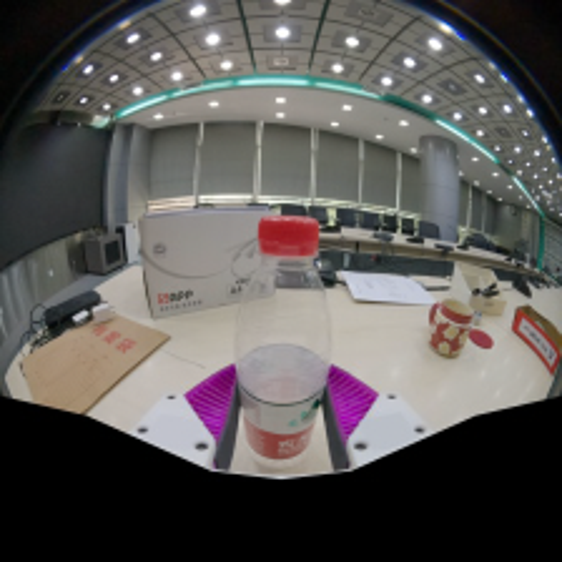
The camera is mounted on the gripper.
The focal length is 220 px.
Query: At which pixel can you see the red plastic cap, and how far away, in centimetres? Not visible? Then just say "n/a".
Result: (289, 239), 10 centimetres
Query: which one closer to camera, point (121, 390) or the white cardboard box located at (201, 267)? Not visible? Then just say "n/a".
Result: point (121, 390)
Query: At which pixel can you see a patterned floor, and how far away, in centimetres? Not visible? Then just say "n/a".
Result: n/a
